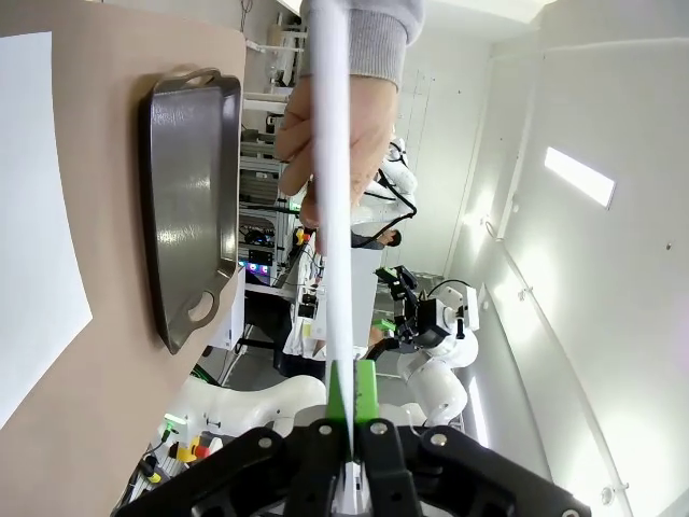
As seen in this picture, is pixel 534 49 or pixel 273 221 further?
pixel 534 49

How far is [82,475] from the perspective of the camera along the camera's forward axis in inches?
13.20

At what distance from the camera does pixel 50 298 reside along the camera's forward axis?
29.2cm

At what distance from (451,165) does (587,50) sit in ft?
10.096

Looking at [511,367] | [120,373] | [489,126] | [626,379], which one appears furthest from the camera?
[489,126]

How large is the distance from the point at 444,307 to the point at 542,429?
244.7 cm

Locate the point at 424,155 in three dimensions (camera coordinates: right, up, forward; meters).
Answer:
(1.164, 1.426, 5.248)

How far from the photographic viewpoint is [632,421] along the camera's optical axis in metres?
1.493

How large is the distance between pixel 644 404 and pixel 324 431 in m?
2.163

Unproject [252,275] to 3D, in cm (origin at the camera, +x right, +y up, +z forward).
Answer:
(-64.1, -12.9, 274.0)

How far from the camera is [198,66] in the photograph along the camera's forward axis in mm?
506

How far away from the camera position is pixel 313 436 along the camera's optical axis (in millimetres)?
96

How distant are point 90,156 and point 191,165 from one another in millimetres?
234

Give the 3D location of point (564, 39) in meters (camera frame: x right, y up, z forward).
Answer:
(1.890, 1.847, 2.536)

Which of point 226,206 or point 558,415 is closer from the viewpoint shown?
point 226,206

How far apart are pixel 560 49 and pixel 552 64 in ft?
0.659

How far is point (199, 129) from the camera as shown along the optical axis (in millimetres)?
555

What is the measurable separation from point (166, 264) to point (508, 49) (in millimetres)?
4860

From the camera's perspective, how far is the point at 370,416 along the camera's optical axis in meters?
0.108

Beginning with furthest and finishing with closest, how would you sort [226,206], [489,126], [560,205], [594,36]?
1. [489,126]
2. [560,205]
3. [594,36]
4. [226,206]

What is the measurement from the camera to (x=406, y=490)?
71 millimetres

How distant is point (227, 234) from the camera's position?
0.739m

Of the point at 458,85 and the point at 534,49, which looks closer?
the point at 534,49
